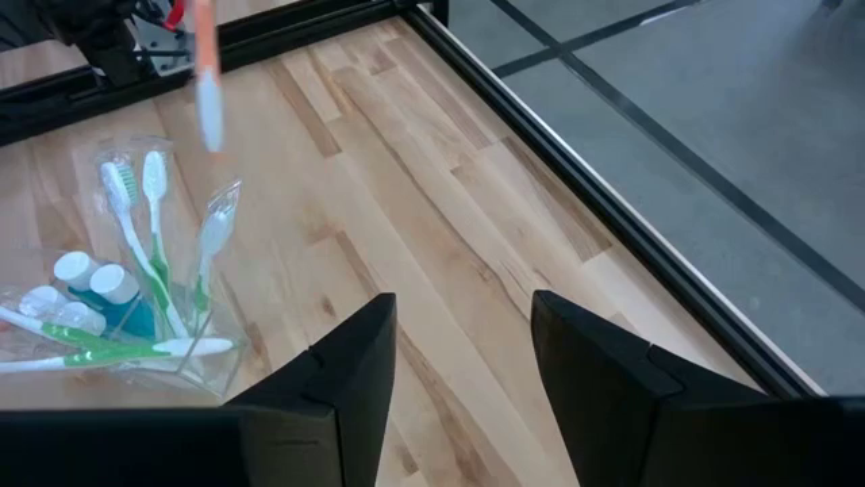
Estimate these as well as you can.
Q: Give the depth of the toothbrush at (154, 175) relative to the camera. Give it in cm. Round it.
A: 28 cm.
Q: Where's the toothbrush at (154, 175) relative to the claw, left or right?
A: Left.
